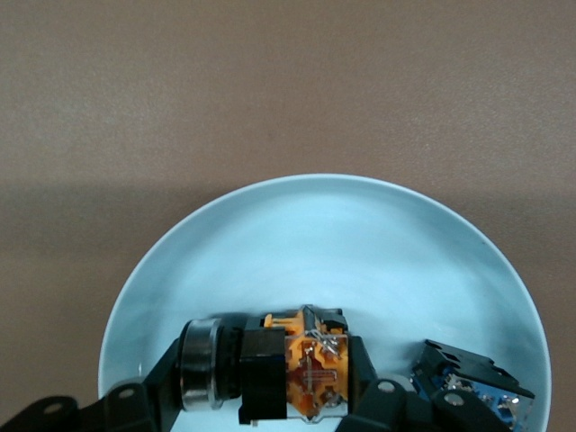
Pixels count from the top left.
the surface at <130, 307> z-depth ... 14 cm
the surface at <481, 337> z-depth ... 15 cm
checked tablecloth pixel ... not found
viewer distance to the blue plate located at <360, 234> ... 15 cm
orange switch (x, y) ... <288, 373>
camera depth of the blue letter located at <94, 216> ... not found
